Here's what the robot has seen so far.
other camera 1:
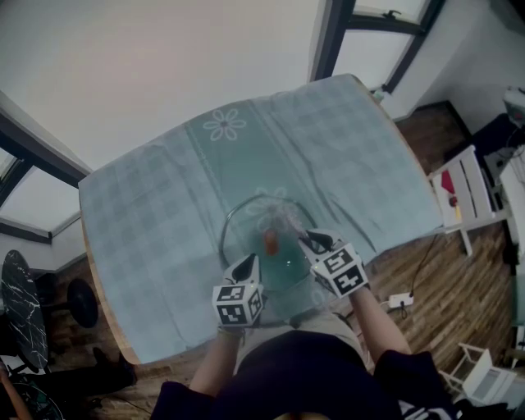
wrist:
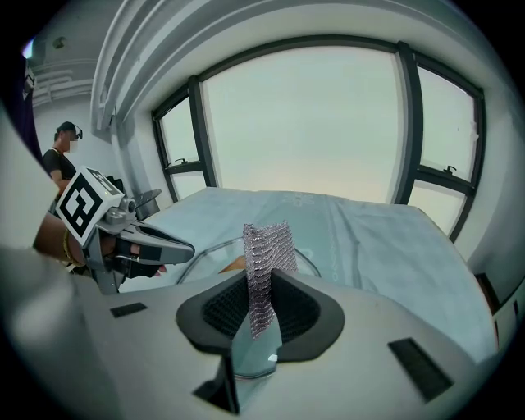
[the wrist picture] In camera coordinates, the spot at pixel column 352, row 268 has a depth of 0.222 m.
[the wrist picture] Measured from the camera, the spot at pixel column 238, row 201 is 0.612 m away.
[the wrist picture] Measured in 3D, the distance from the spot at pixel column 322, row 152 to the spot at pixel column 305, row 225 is 0.657 m.
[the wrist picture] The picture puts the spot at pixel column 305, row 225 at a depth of 0.389 m.
